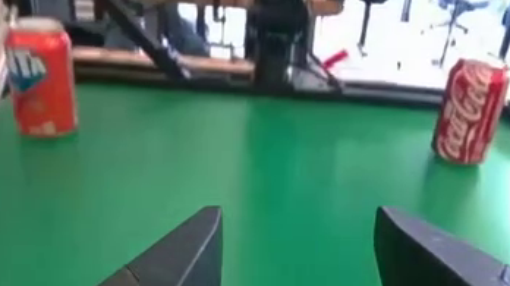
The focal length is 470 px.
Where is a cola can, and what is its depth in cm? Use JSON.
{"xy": [469, 110], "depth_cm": 52.9}
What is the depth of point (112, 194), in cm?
44.9
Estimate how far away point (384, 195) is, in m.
0.495
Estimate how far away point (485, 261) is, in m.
0.076
